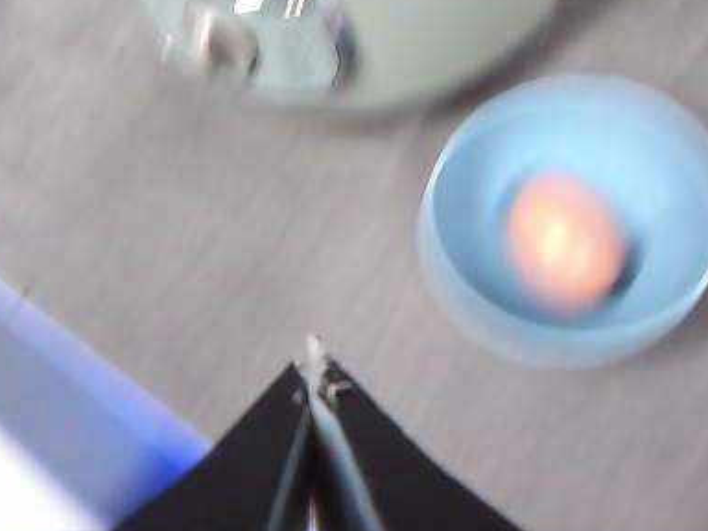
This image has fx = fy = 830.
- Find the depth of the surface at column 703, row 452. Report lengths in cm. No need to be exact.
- 35 cm
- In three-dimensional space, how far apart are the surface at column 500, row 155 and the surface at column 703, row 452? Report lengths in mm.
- 152 mm
